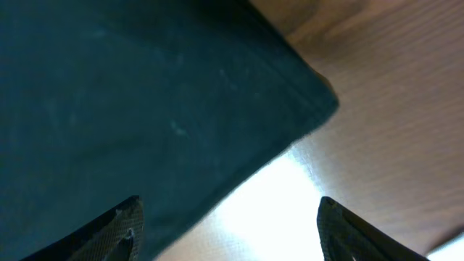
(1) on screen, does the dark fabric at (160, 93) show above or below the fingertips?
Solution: Above
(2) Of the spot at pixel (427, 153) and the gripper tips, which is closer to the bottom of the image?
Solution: The gripper tips
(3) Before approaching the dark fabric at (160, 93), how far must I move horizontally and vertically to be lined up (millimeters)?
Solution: 52 mm left and 22 mm up
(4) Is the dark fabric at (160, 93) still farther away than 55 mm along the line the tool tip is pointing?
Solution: Yes
